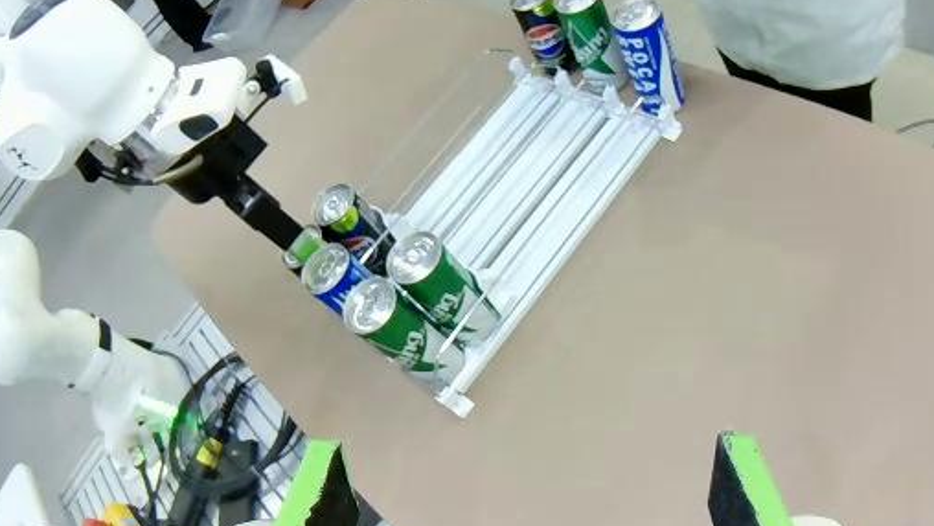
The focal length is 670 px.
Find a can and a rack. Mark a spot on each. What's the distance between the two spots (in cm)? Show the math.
Can: pixel (638, 21), depth ≈ 63.6 cm
Rack: pixel (523, 179), depth ≈ 74.1 cm
Offset in the image plane ≈ 19.0 cm
Depth offset = 74.1 - 63.6 = 10.5 cm
Straight-line distance = √(offset in the image plane² + depth offset²) = √(19.0² + 10.5²) = 21.7 cm
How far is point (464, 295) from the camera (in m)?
0.58
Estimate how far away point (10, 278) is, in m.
0.65
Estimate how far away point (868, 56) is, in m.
0.84
